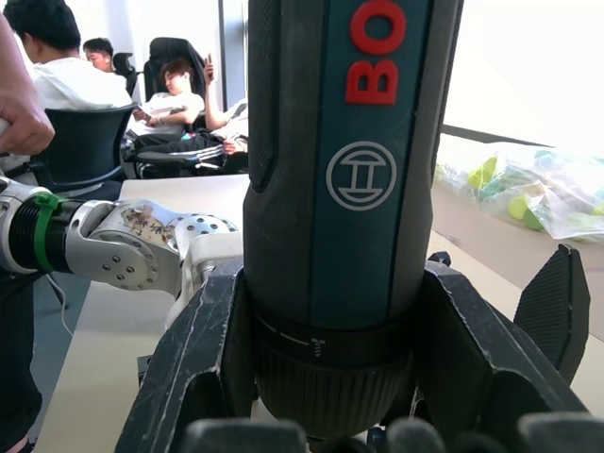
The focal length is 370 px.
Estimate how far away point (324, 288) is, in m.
0.07
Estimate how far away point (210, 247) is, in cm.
21.2
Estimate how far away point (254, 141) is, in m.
0.07
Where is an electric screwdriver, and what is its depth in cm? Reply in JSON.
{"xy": [349, 75], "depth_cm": 5.6}
